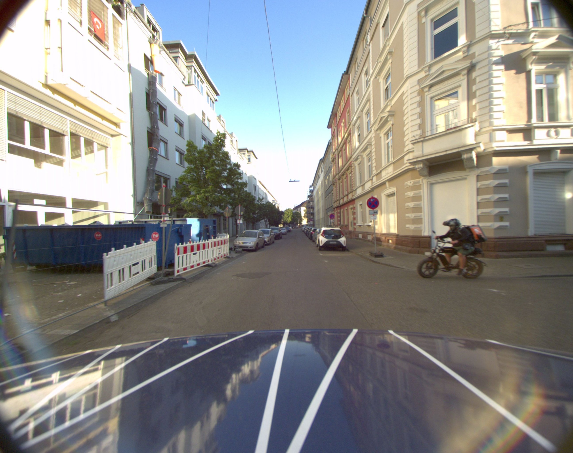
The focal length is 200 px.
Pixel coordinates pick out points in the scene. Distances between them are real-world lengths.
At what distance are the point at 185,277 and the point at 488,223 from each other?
11.6 meters

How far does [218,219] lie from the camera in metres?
27.8

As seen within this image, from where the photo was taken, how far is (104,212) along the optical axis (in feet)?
40.9

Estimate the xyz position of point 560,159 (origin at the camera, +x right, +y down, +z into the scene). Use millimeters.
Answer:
(10274, -2616, 7578)

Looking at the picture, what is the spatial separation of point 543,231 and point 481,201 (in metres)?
2.68

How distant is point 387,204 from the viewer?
12879 mm

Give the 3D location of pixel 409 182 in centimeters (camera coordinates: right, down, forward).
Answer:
(605, -229, 1001)

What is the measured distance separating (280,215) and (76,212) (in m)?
49.1

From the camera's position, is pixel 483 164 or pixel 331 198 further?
pixel 331 198

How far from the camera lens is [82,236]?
7.03 m

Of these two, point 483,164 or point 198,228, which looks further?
point 198,228

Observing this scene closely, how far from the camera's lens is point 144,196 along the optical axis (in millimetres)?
14146

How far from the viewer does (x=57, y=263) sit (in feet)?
23.9

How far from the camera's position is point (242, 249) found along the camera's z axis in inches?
525

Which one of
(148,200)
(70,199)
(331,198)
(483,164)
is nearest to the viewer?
(483,164)

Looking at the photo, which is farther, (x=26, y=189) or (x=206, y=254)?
(x=26, y=189)

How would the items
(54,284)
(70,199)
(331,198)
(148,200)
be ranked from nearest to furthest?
(54,284) < (70,199) < (148,200) < (331,198)

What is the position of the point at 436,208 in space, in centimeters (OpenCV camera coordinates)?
(680, -93, 922)

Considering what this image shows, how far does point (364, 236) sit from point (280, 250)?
25.9 ft

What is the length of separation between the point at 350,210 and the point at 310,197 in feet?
183

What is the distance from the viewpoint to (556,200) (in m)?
7.85

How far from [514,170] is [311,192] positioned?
232 ft

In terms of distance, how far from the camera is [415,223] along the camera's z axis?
970 cm
